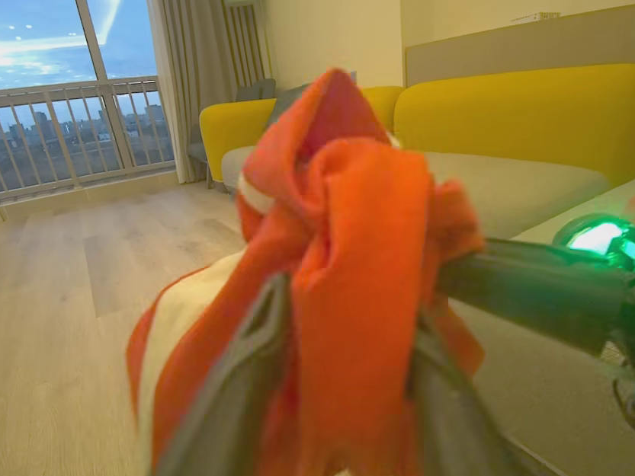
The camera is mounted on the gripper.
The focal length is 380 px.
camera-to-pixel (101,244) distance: 2.24 m
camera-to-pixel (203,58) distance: 3.55 m
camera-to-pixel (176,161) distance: 3.74 m
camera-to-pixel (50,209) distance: 3.26 m
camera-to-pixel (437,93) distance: 1.84 m
